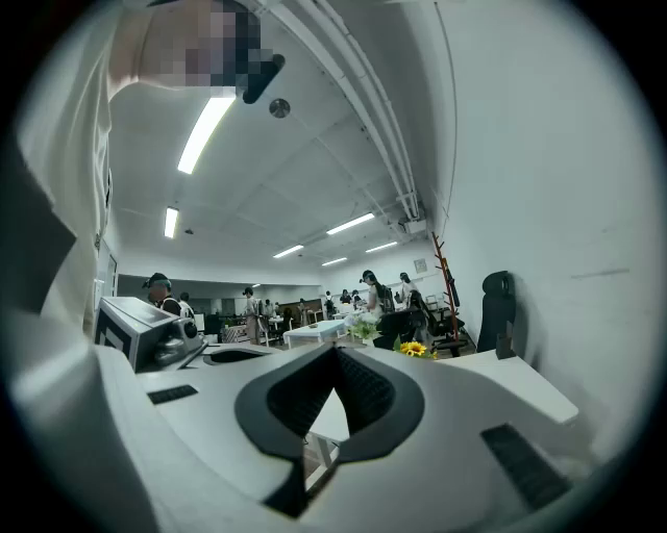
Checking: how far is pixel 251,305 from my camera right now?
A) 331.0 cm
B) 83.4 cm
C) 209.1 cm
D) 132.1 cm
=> A
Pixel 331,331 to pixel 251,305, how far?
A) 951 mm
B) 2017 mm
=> B
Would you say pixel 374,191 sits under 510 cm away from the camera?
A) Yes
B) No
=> A
